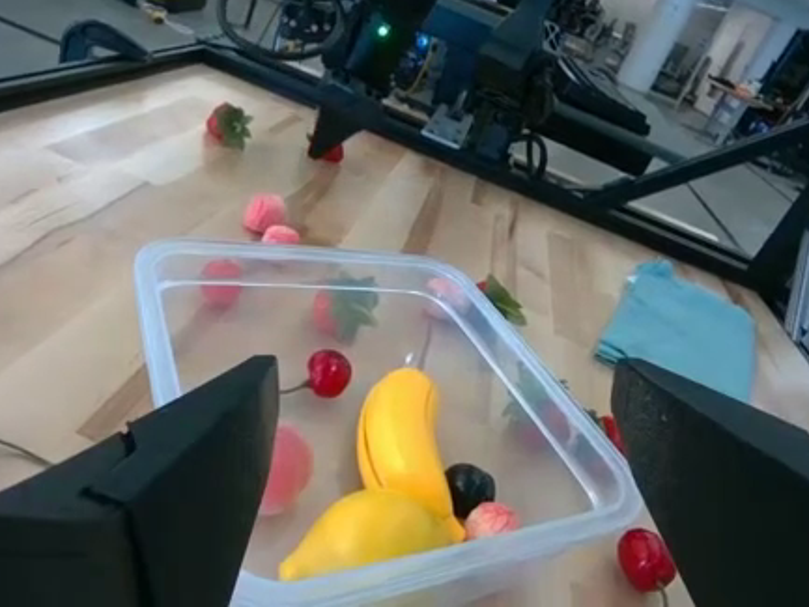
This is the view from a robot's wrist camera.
### How big is the sideways gap from the hand to the tupperware at x=195, y=262, and which way, in cm?
left: 9.7

### Teleop check — nudging the hand 40 cm forward, would it still be short of the tupperware at x=195, y=262? Yes or no?
no

